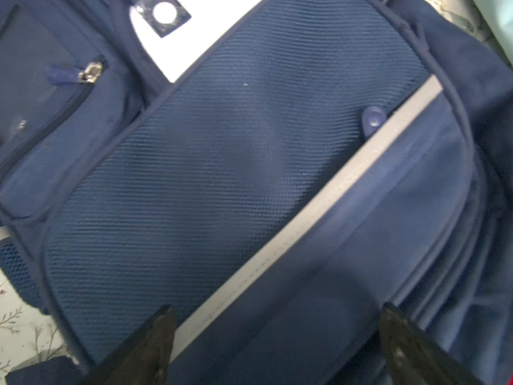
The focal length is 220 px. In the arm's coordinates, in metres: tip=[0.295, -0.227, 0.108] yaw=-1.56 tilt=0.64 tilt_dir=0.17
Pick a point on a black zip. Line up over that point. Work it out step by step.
Black zip: pixel (27, 145)
Where the gripper would land: (274, 313)
Error right in the image ≈ -0.146 m
Error up in the image ≈ 0.082 m
Image right, in the arm's axes = (cos(yaw), sin(yaw)) = (cos(-1.56), sin(-1.56)) = (0.011, -1.000)
Image up, in the arm's axes = (-sin(yaw), cos(yaw)) = (1.000, 0.011)
Move = error right × image right + error up × image up = -0.146 × (0.011, -1.000) + 0.082 × (1.000, 0.011) = (0.080, 0.147) m
New position = tip + move = (0.295, -0.227) + (0.080, 0.147) = (0.375, -0.080) m
Distance to move = √(0.080² + 0.147²) = 0.167 m
Lined up before the move (within 0.02 m)? 0.167 ≥ 0.02, so no
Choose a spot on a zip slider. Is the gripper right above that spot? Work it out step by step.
Zip slider: pixel (61, 74)
Where the gripper would land: (274, 313)
Error right in the image ≈ -0.128 m
Error up in the image ≈ 0.121 m
Image right, in the arm's axes = (cos(yaw), sin(yaw)) = (cos(-1.56), sin(-1.56)) = (0.011, -1.000)
Image up, in the arm's axes = (-sin(yaw), cos(yaw)) = (1.000, 0.011)
Move = error right × image right + error up × image up = -0.128 × (0.011, -1.000) + 0.121 × (1.000, 0.011) = (0.120, 0.129) m
New position = tip + move = (0.295, -0.227) + (0.120, 0.129) = (0.415, -0.098) m
Distance to move = √(0.120² + 0.129²) = 0.176 m
Lined up (within 0.02 m)? 0.176 ≥ 0.02, so no
